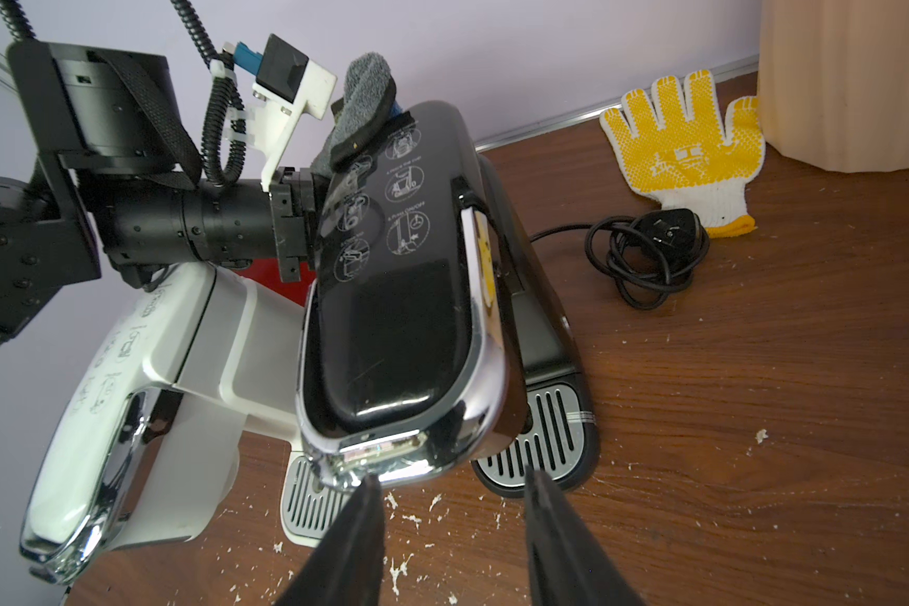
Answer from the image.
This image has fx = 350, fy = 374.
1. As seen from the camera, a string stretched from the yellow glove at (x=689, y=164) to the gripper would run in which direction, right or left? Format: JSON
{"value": "left"}
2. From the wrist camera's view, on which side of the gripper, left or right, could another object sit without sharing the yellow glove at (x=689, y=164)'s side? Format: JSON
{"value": "left"}
